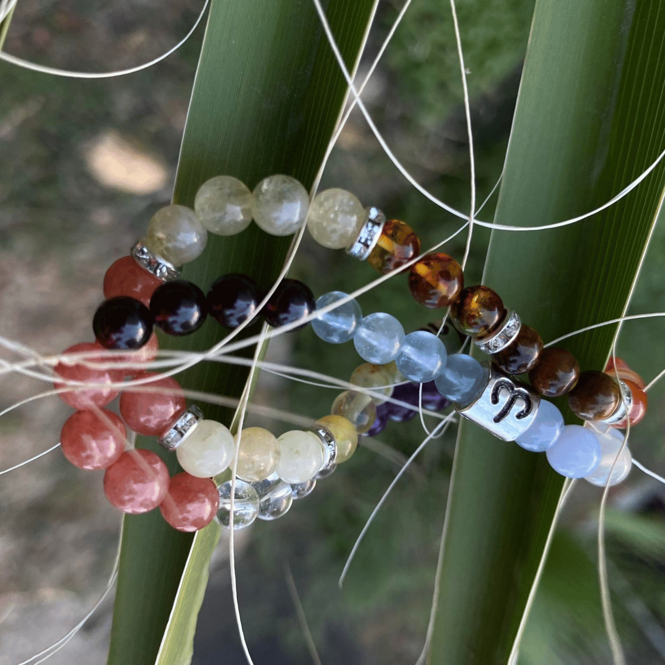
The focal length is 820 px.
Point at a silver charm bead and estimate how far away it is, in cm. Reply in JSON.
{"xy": [502, 405], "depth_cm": 11.2}
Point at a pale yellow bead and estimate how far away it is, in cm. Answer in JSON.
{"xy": [335, 218], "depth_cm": 10.9}
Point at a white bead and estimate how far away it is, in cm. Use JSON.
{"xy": [280, 205], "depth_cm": 10.4}
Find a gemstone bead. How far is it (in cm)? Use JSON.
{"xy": [136, 481], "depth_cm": 10.5}
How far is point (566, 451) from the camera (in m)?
0.112
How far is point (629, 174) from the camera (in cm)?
10.8
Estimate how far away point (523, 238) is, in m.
0.115
